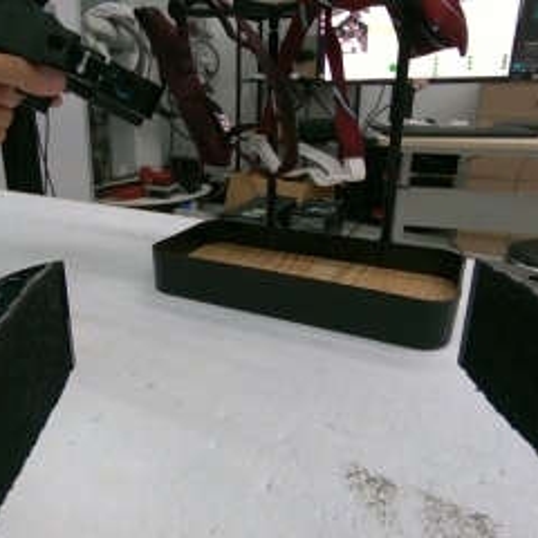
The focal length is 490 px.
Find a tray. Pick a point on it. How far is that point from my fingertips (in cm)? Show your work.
Where the fingertips would meet: at (254, 296), depth ≈ 11.2 cm
Tray: at (301, 294), depth ≈ 28.9 cm
Forward = object depth - fingertip depth = 28.9 - 11.2 = 17.7 cm
Right of the fingertips ≈ 4.2 cm
Down from the fingertips ≈ 0.9 cm
Distance = √(forward² + right² + down²) = √(17.7² + 4.2² + 0.9²) = 18.2 cm
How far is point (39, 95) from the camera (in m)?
0.330
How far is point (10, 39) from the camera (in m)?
0.294
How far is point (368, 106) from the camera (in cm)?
299.5
